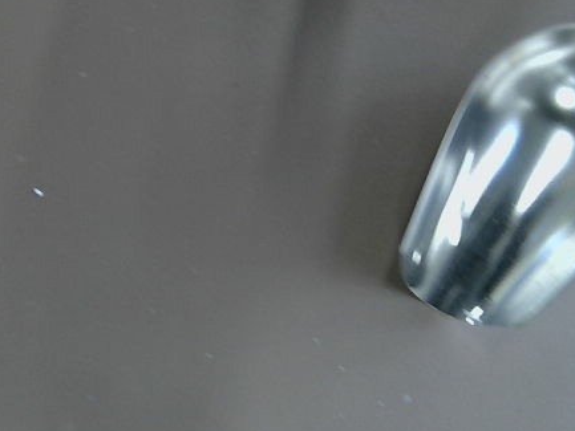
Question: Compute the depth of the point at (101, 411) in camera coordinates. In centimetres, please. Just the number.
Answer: 30.0

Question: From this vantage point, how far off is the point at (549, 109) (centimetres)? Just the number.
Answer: 29.2

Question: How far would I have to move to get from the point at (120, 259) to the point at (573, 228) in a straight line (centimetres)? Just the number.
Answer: 21.8

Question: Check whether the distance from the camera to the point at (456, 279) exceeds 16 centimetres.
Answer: Yes.

